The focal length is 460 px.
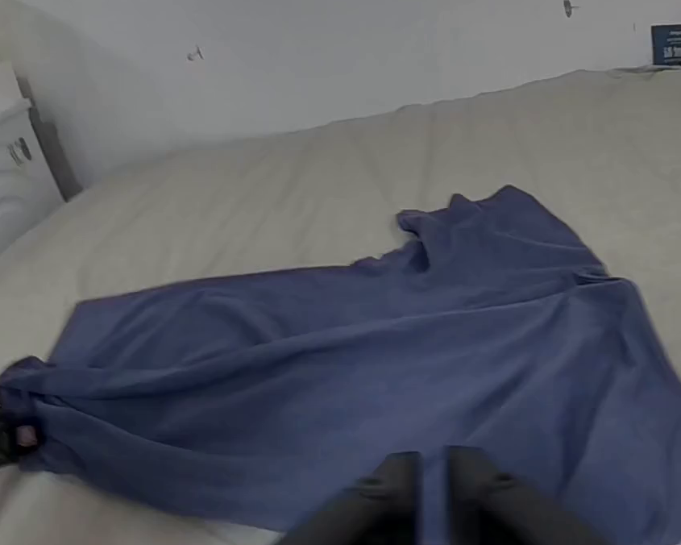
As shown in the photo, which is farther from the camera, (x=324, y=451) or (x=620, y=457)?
(x=324, y=451)

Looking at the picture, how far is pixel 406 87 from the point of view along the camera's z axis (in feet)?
3.571

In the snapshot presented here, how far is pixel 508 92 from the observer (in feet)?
2.997

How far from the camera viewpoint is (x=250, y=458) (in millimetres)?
307

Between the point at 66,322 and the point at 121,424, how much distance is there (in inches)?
10.74

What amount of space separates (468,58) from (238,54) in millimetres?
601

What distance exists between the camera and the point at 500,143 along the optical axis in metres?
0.659

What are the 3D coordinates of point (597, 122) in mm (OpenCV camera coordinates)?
(404, -242, 626)

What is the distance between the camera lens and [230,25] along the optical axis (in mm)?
1089

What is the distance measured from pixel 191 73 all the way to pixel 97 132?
16.85 inches

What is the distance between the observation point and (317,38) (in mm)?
1066

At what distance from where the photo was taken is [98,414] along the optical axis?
1.258 ft

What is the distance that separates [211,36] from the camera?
1.115 meters

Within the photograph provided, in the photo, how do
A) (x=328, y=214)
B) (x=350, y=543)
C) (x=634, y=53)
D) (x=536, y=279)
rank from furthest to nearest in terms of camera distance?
(x=634, y=53) > (x=328, y=214) > (x=536, y=279) > (x=350, y=543)

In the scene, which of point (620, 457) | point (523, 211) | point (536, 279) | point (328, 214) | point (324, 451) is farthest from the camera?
point (328, 214)

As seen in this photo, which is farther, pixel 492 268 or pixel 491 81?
pixel 491 81

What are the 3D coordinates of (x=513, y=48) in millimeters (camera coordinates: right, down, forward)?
(405, -551, 975)

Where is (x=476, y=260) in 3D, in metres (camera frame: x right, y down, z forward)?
(0.122, -0.010, 0.401)

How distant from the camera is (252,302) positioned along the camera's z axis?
17.88 inches

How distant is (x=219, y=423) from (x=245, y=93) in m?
1.051

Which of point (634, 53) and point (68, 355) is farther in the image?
point (634, 53)

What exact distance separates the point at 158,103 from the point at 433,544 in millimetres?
1352

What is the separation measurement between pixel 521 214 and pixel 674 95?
1.761 feet
